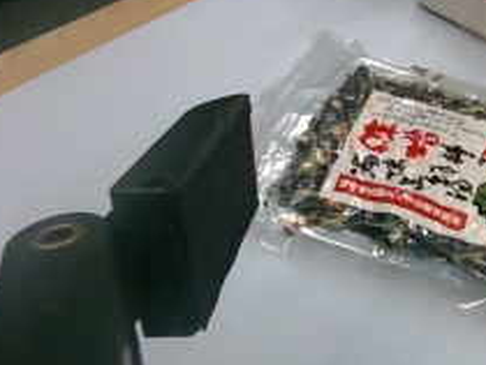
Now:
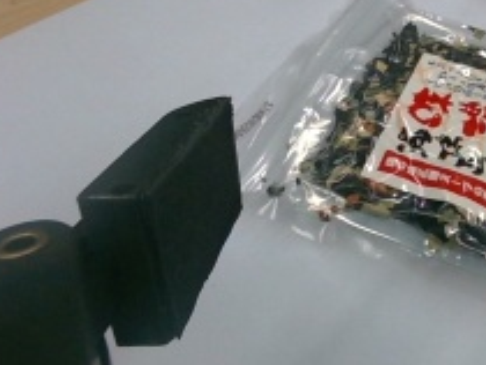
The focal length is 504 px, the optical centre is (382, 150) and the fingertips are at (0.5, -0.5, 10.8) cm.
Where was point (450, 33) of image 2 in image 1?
[396, 72]
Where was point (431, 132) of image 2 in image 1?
[379, 157]
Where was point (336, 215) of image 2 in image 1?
[299, 230]
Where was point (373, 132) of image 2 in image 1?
[329, 160]
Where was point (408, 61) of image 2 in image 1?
[360, 98]
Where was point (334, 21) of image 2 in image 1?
[296, 67]
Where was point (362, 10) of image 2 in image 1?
[320, 56]
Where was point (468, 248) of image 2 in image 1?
[410, 251]
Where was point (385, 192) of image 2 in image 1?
[339, 209]
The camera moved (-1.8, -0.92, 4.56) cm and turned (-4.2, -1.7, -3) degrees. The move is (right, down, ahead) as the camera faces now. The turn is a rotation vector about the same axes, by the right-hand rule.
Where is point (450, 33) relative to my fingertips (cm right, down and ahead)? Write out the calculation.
Same point in image 1: (396, 72)
Lens distortion: small
Corrected for the turn = (396, 72) rotated by (4.2, 1.7, 3) degrees = (416, 35)
Shift in x = 416 - 450 = -34 px
Pixels from centre = 416 - 382 = 34 px
Depth = (focal length * move right - pixels from centre * move ahead) / shift = (504 * (-1.8) - 34 * 4.56) / (-34) = (-907.2 - 155.04) / (-34) = -1062.24 / (-34) = 31.2 cm
Right of the camera = (x - centre x) * depth / focal length = (450 - 382) * 31.2 / 504 = 4.2 cm
Down from the camera = (y - centre y) * depth / focal length = (33 - 150) * 31.2 / 504 = -7.2 cm
Offset = (right, down, depth) - fingertips = (4.2, -7.2, 31.2) - (0.5, -0.5, 10.8) = (3.7, -6.7, 20.4) cm
Between the fingers? no
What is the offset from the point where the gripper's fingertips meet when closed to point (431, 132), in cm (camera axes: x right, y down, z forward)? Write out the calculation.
Same point in image 1: (379, 157)
Lens distortion: small
Corrected for the turn = (379, 157) rotated by (4.2, 1.7, 3) degrees = (395, 120)
Shift in x = 395 - 431 = -36 px
Pixels from centre = 395 - 382 = 13 px
Depth = (focal length * move right - pixels from centre * move ahead) / shift = (504 * (-1.8) - 13 * 4.56) / (-36) = (-907.2 - 59.28) / (-36) = -966.48 / (-36) = 26.8 cm
Right of the camera = (x - centre x) * depth / focal length = (431 - 382) * 26.8 / 504 = 2.6 cm
Down from the camera = (y - centre y) * depth / focal length = (132 - 150) * 26.8 / 504 = -1.0 cm
Offset = (right, down, depth) - fingertips = (2.6, -1.0, 26.8) - (0.5, -0.5, 10.8) = (2.1, -0.5, 16.0) cm
Between the fingers? no
